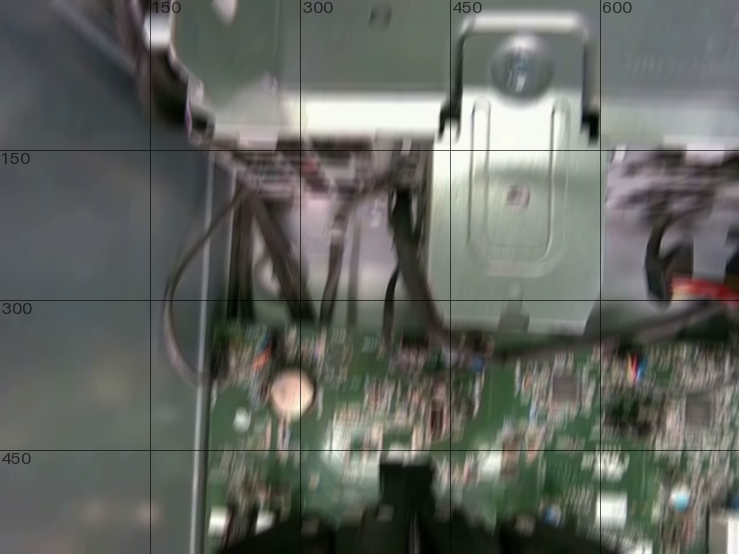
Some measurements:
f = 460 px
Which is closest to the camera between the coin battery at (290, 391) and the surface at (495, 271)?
surface at (495, 271)

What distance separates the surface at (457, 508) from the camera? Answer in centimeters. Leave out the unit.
10.6

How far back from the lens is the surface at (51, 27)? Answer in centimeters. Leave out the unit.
11.7

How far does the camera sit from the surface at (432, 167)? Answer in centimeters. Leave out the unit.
12.9

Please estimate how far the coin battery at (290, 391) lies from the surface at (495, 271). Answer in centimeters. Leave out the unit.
11.8

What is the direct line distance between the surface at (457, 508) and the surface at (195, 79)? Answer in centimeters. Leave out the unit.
10.6

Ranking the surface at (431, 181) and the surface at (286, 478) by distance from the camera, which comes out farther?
surface at (286, 478)

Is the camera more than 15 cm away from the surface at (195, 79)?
No.

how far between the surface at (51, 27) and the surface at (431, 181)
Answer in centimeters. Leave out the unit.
10.7

